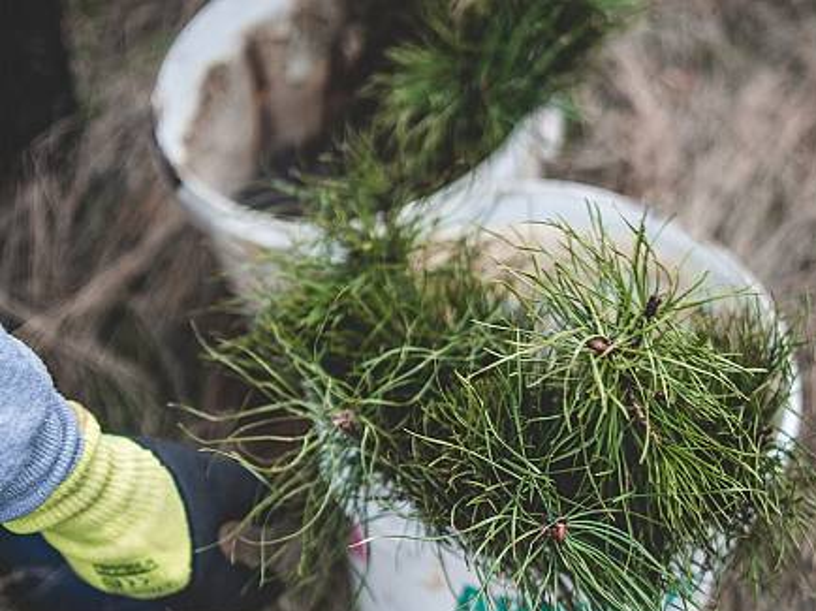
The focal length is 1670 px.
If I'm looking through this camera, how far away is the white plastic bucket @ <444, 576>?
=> Roughly 101.7 centimeters.
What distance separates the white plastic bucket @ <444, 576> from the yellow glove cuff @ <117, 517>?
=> Roughly 19.8 centimeters.
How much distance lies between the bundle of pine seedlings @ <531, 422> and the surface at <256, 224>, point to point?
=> Roughly 27.3 centimeters.
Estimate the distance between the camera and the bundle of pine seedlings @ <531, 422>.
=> Roughly 96.4 centimeters.
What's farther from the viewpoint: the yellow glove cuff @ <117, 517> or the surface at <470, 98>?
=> The surface at <470, 98>.
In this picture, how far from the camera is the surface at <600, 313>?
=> Roughly 96.8 centimeters.
